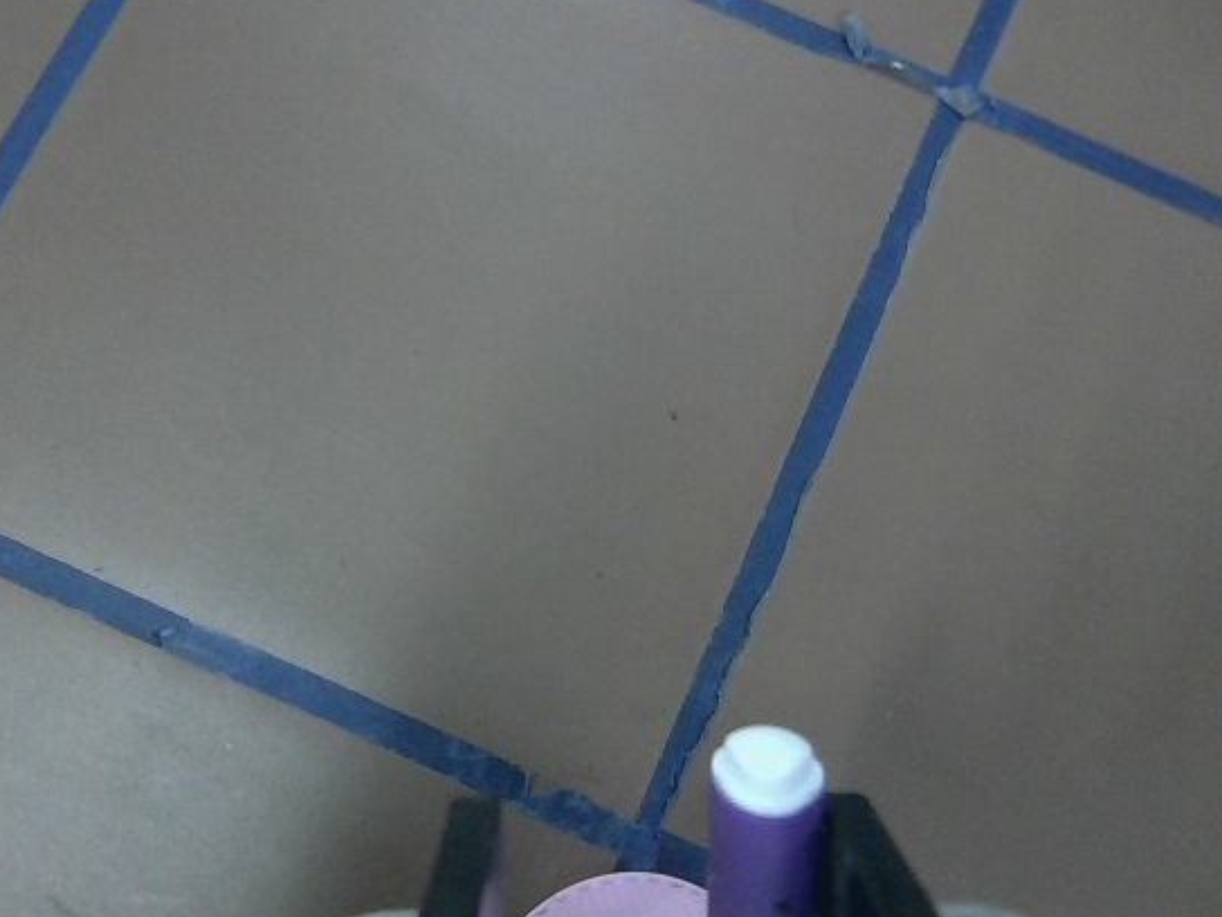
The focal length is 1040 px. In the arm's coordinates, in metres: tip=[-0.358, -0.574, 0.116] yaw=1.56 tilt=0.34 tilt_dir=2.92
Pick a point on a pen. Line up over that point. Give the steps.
Pen: pixel (767, 778)
Going straight down, the gripper lands at: (596, 793)
Offset right in the image ≈ 0.015 m
Offset up in the image ≈ 0.011 m
Image right, in the arm's axes = (cos(yaw), sin(yaw)) = (cos(1.56), sin(1.56)) = (0.011, 1.000)
Image up, in the arm's axes = (-sin(yaw), cos(yaw)) = (-1.000, 0.011)
Move = offset right · image right + offset up · image up = 0.015 · (0.011, 1.000) + 0.011 · (-1.000, 0.011) = (-0.011, 0.015) m
New position = tip + move = (-0.358, -0.574) + (-0.011, 0.015) = (-0.369, -0.559) m
Length of the move = √((-0.011)² + 0.015²) = 0.019 m
Lined up to begin with (within 0.02 m)? 0.019 < 0.02, so yes
